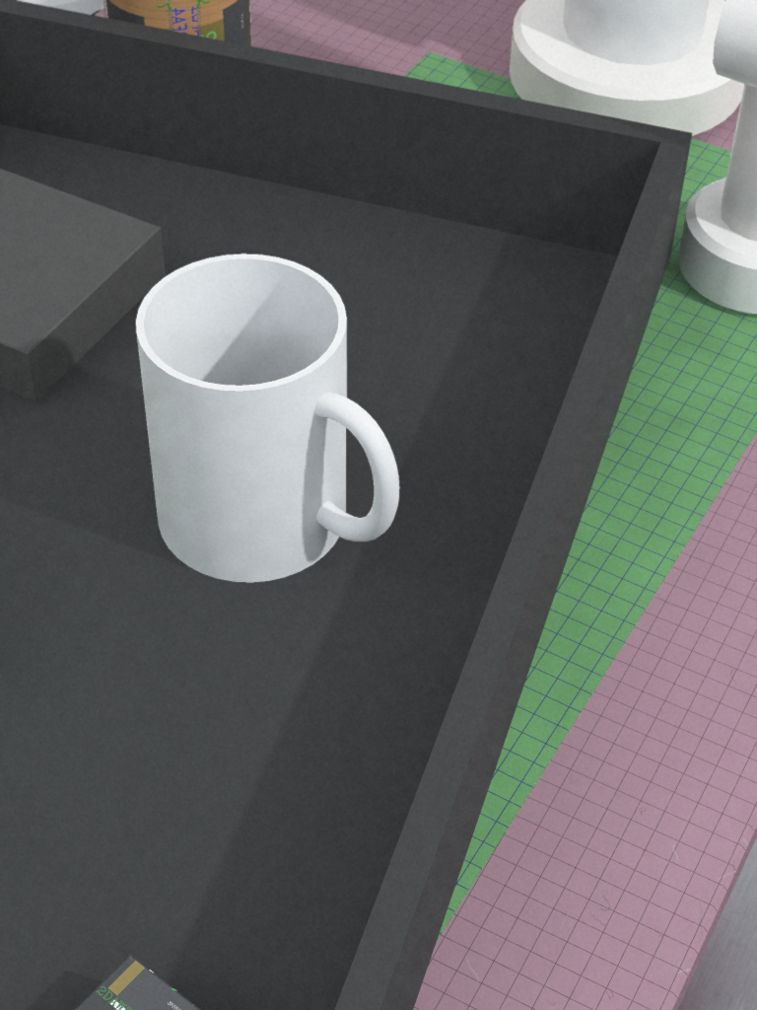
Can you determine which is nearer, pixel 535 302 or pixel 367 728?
pixel 367 728

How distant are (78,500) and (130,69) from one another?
0.871ft

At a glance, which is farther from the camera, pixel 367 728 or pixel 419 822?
pixel 367 728

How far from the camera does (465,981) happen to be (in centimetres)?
59.9

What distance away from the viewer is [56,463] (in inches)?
30.17

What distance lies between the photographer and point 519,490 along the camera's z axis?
75.9 cm

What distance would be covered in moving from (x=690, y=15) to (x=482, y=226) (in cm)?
17.1

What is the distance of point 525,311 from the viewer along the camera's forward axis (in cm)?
84.4

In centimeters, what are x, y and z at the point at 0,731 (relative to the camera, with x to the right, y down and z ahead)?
(-14.7, 8.8, 66.5)

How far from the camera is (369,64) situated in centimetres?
100.2

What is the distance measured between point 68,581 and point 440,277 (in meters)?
0.260

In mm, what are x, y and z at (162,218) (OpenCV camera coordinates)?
(-113, -149, 891)

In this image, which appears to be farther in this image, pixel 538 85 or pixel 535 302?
pixel 538 85

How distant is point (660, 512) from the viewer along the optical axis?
0.755 m

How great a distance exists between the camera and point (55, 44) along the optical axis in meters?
0.896

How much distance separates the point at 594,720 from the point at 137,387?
10.74 inches

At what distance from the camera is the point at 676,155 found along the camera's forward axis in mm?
813
